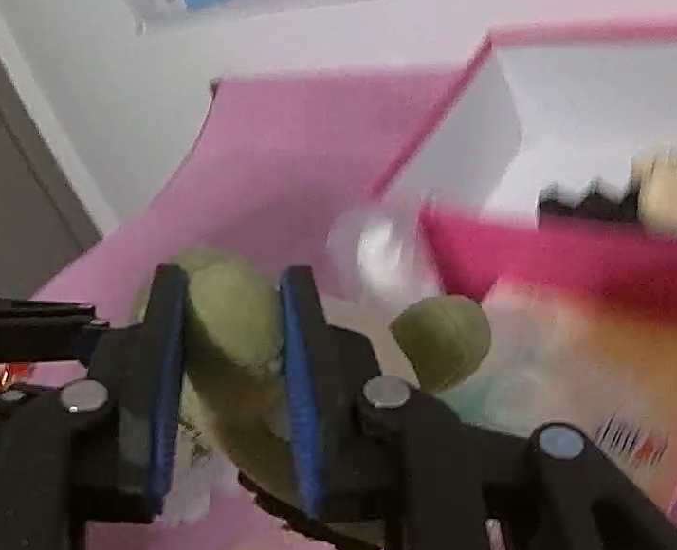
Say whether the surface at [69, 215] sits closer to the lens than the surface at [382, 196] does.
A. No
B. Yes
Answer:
A
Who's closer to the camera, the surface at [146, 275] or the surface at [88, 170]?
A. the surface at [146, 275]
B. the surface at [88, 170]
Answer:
A
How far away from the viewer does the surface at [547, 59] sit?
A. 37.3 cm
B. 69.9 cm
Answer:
A
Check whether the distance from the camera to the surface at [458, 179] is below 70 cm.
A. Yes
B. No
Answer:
A
